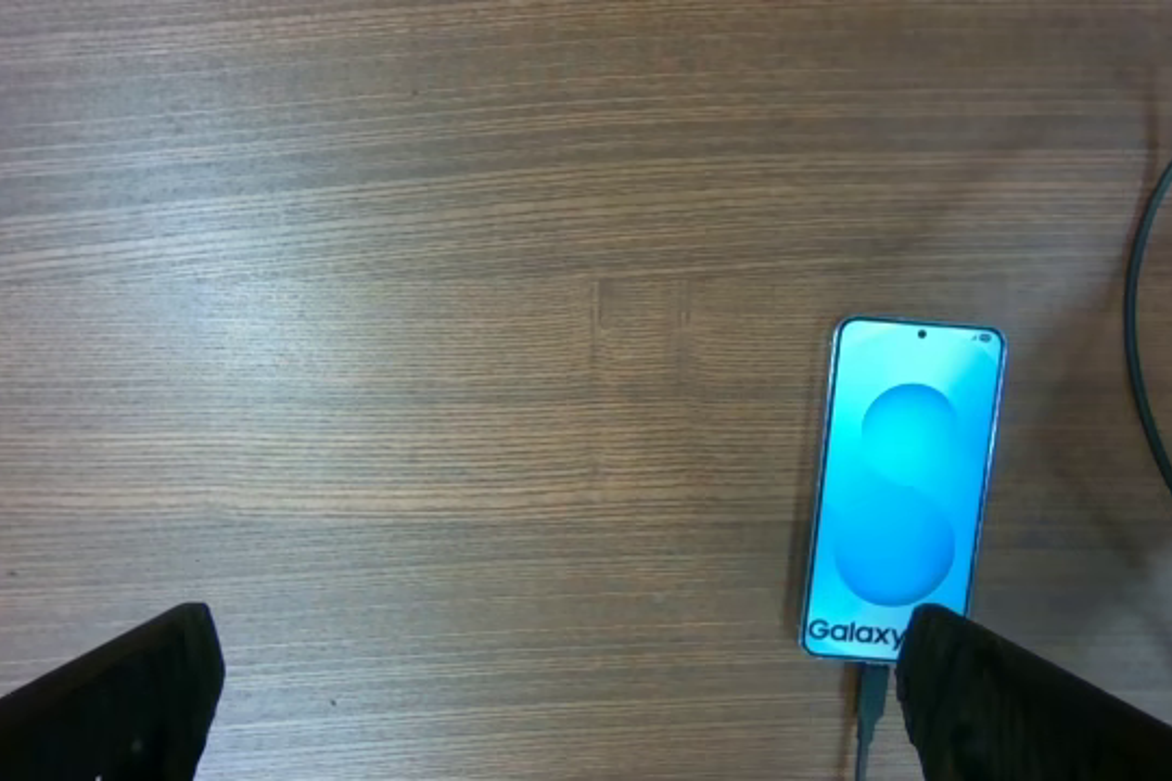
Determine the physical width of the phone. Tell me briefly. -> 0.071 m or so.
How long is it, the phone? Answer in a sentence. -> I'd guess 0.143 m.
